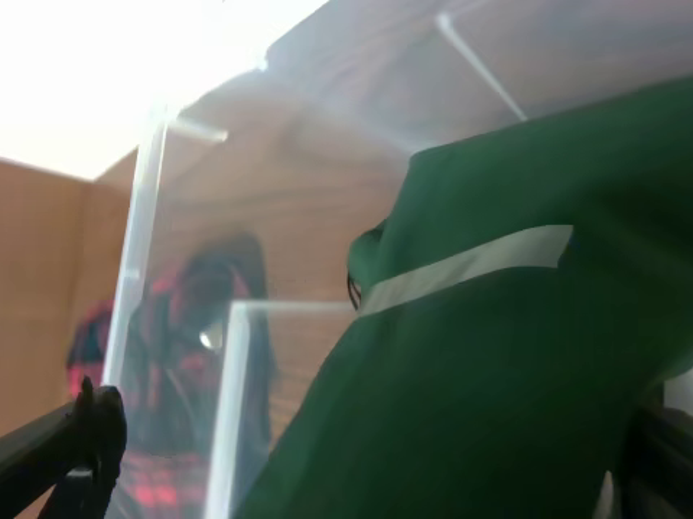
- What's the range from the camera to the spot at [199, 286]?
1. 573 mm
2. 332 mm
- 2.
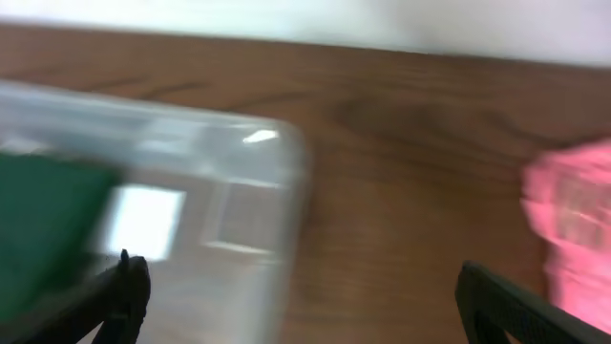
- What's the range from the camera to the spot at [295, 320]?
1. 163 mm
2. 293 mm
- 2.
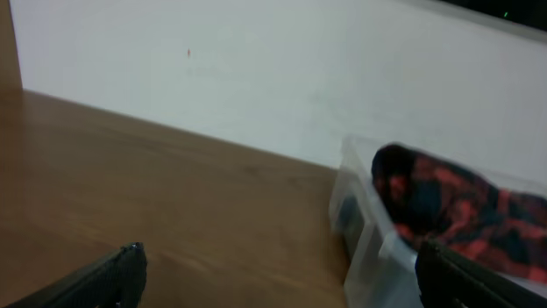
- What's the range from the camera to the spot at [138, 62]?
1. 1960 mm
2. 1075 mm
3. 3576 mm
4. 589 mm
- 4.
